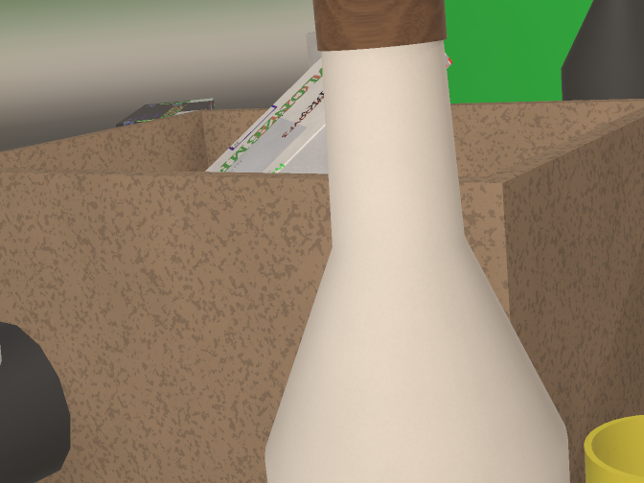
The camera sees the spot at (x=335, y=457) at a depth of 9.0 inches.
From the viewpoint of this photo, the spot at (x=244, y=385) is 19.7 inches away.
For the spot at (x=296, y=395) versus the spot at (x=191, y=425), closer to the camera is the spot at (x=296, y=395).
Measured from the camera, the spot at (x=637, y=388) is 21.8 inches away.
